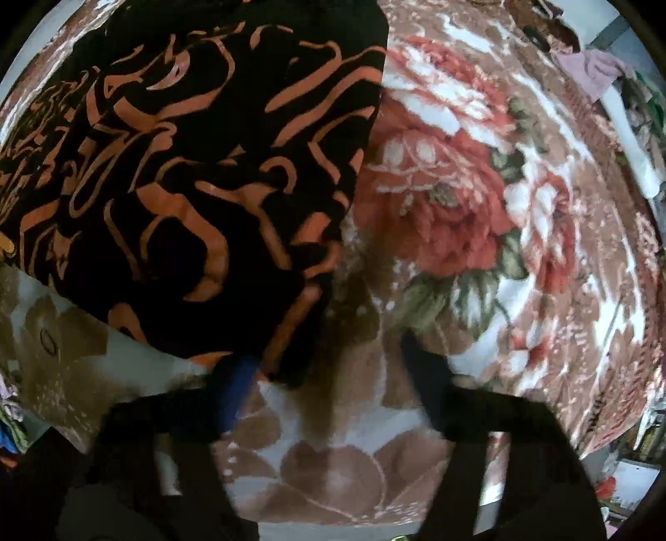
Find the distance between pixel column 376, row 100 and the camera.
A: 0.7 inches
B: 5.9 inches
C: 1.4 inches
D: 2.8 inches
B
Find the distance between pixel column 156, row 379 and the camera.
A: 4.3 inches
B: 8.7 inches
A
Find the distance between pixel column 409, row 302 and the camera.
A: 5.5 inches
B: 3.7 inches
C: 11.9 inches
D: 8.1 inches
A
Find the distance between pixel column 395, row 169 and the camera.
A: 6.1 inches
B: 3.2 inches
A
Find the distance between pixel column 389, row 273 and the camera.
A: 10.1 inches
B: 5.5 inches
B
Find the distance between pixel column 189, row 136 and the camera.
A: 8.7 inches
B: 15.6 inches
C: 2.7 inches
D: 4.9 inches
D
